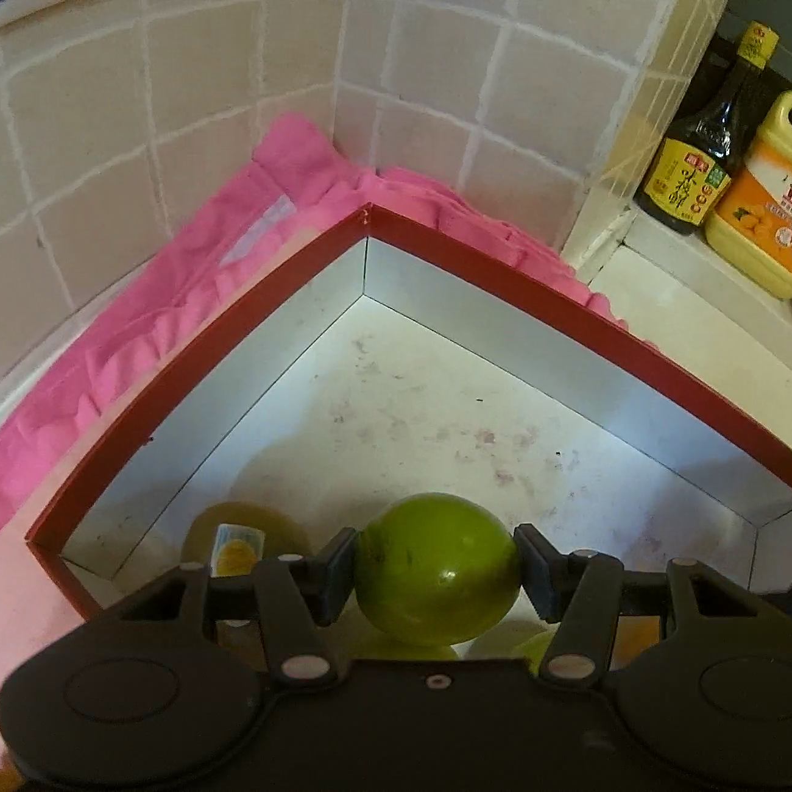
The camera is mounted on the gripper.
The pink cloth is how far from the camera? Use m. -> 0.202 m
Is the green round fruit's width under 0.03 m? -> no
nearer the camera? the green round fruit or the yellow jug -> the green round fruit
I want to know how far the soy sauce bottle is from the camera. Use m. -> 0.324 m
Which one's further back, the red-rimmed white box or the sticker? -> the red-rimmed white box
